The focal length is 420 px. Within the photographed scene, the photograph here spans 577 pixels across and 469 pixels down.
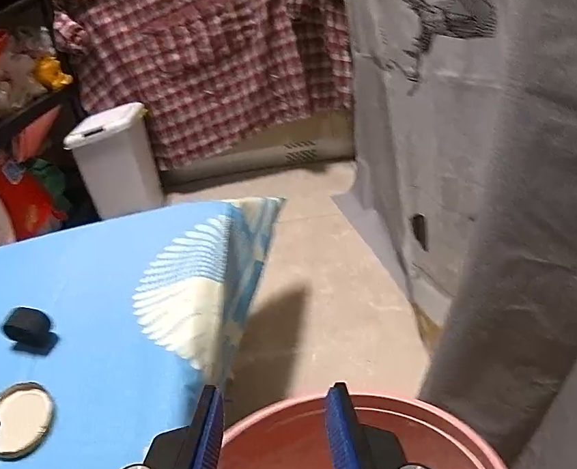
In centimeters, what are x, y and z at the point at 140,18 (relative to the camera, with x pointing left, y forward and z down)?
(40.8, 103.4, -63.1)

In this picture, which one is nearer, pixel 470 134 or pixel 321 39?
pixel 470 134

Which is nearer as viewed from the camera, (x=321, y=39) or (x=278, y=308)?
(x=278, y=308)

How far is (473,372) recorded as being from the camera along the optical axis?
343mm

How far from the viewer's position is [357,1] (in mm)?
808

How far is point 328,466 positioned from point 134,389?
19.3 centimetres

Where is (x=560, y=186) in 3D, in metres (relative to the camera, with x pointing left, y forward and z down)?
(-0.177, 0.232, -0.038)

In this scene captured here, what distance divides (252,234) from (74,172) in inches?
35.92

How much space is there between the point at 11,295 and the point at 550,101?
587mm

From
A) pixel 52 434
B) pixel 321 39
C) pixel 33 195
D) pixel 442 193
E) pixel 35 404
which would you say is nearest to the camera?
pixel 52 434

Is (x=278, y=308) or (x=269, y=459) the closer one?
(x=269, y=459)

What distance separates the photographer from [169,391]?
293 mm

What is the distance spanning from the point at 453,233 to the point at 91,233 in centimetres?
48.3

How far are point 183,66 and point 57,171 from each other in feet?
1.611

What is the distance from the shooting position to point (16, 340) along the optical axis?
36.1 centimetres

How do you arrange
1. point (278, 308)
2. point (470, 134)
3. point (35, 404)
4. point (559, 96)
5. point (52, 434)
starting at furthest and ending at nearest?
1. point (278, 308)
2. point (470, 134)
3. point (35, 404)
4. point (52, 434)
5. point (559, 96)

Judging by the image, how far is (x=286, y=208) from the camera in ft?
3.843

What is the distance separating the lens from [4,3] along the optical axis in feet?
3.039

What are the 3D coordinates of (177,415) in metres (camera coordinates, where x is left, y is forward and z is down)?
(0.081, 0.275, 0.129)

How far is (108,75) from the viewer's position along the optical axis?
111.2cm

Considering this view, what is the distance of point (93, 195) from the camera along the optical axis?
3.543 ft

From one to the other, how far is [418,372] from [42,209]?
3.171 feet

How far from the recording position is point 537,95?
0.735 feet
